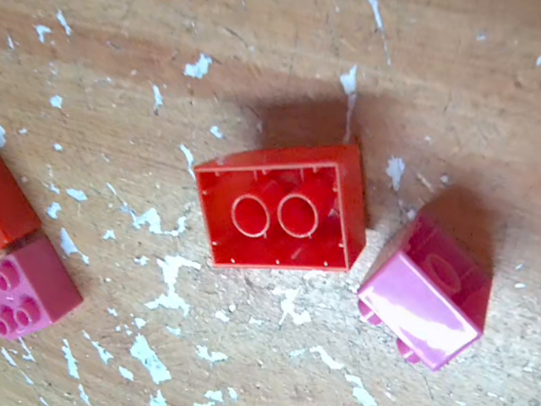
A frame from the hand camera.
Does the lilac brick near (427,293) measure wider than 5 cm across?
no

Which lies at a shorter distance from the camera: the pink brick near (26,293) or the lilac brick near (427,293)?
the lilac brick

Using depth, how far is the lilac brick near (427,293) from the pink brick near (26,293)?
approx. 17.1 cm

